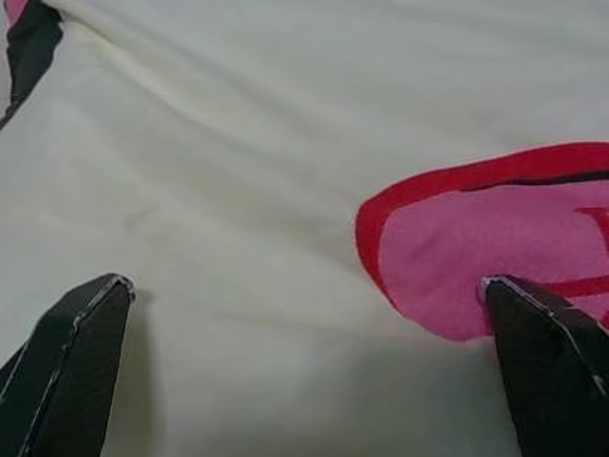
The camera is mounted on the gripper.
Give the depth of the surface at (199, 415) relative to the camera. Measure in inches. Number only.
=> 4.1
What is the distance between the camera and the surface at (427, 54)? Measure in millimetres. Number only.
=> 143
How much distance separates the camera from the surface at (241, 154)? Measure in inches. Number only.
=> 5.2
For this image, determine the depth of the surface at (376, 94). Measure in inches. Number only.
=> 5.4
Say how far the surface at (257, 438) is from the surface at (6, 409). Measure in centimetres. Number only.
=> 4.4
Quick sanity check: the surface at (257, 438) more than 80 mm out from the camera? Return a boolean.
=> True
